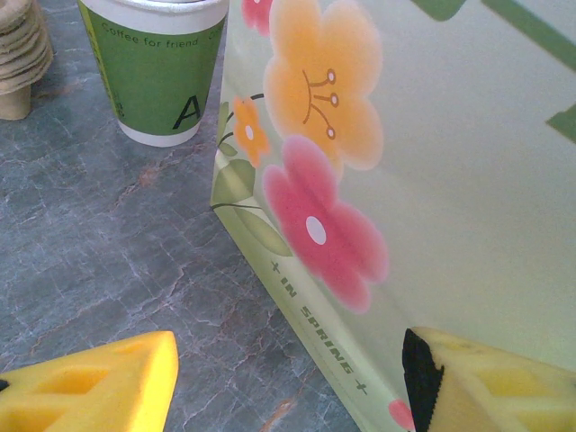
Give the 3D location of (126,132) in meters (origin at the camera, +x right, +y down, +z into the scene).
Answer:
(-0.112, -0.060, 0.251)

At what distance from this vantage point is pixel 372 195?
10.7cm

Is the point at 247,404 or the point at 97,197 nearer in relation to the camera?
the point at 247,404

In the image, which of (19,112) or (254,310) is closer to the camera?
(254,310)

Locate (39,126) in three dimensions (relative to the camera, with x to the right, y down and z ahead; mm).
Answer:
(-167, -62, 239)

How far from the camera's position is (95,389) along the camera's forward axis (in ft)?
0.207

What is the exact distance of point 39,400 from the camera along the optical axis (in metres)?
0.060

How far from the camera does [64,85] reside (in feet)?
0.866

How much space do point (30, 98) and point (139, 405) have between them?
0.789 ft

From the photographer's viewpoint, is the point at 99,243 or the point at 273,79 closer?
the point at 273,79

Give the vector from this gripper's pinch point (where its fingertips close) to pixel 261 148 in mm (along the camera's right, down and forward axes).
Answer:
(-11, -64, 59)

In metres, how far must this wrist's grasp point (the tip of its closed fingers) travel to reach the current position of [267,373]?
0.112

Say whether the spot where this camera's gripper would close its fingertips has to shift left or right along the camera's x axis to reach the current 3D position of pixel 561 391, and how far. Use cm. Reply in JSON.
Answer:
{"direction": "right", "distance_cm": 4.6}

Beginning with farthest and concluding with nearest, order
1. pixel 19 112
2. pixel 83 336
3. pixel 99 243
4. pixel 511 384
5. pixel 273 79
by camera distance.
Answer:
1. pixel 19 112
2. pixel 99 243
3. pixel 83 336
4. pixel 273 79
5. pixel 511 384

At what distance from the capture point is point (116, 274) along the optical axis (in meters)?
0.201

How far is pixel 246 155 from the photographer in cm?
16.7

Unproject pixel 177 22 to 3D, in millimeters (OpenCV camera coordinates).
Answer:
(-52, -96, 173)

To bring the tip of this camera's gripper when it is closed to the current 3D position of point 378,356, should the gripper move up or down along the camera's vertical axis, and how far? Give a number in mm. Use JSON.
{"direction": "down", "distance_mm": 27}

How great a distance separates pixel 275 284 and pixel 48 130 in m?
0.189

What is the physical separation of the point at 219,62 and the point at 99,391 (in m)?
0.317

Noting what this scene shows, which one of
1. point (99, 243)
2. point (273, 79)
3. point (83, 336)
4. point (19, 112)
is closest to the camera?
point (273, 79)

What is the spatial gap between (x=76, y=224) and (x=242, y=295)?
108 millimetres

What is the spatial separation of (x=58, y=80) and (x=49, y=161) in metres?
0.079

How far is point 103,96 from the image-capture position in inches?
10.55

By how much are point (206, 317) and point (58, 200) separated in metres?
0.117

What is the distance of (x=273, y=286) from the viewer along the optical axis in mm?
205

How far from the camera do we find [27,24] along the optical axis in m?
0.192
